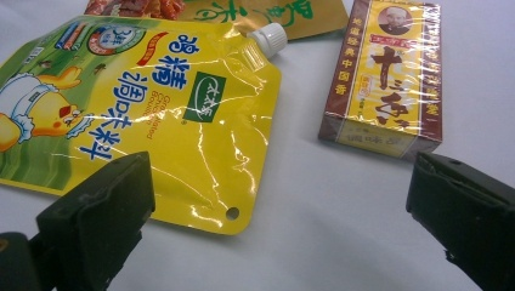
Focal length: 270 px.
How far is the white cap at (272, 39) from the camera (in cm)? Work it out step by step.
True span ≈ 1.9 cm
Edges: (261, 28), (281, 48)
Span in the image = sqrt((281 - 261)^2 + (48 - 28)^2) = 28 px
Distance = focal length * true span / span in the image = 270 * 1.9 / 28 = 18.3 cm
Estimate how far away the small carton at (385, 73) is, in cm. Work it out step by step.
True span ≈ 5.7 cm
Edges: (338, 62), (440, 86)
Span in the image = sqrt((440 - 338)^2 + (86 - 62)^2) = 105 px
Distance = focal length * true span / span in the image = 270 * 5.7 / 105 = 14.7 cm
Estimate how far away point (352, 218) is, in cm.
13.5
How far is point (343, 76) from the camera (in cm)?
15.2
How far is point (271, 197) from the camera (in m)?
0.143
